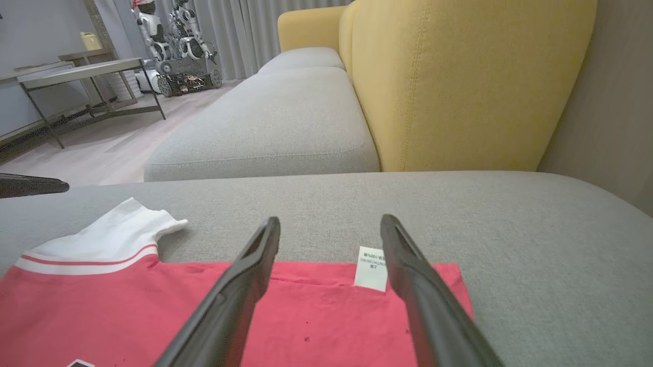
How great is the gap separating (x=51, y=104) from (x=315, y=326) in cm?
288.4

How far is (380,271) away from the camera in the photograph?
200 millimetres

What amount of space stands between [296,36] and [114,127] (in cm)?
179.9

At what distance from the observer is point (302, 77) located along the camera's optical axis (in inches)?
43.32

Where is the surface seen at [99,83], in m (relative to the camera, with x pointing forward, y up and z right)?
(2.346, 1.172, -2.209)

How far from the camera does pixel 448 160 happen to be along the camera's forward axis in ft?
1.582

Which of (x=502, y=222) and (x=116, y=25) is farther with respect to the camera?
(x=116, y=25)

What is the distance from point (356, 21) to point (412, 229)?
113.1 centimetres

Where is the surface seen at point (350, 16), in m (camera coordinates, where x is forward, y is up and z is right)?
(1.364, 1.036, 0.133)

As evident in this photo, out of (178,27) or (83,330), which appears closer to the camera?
(83,330)

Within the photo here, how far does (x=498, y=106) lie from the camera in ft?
1.373

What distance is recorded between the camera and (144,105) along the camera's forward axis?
8.470ft

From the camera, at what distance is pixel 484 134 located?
1.470 feet

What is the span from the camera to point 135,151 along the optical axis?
59.89 inches

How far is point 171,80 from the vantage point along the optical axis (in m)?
2.746

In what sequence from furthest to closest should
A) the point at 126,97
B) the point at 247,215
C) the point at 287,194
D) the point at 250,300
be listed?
the point at 126,97, the point at 287,194, the point at 247,215, the point at 250,300

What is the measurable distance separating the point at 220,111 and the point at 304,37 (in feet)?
6.987

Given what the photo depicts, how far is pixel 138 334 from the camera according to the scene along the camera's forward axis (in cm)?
18.0

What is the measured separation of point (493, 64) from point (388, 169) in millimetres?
259

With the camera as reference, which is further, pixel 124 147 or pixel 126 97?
pixel 126 97

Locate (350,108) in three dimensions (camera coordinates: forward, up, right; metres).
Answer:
(0.743, 0.283, 0.071)

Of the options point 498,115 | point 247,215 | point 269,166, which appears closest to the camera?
point 247,215

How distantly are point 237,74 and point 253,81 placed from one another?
2.689 metres
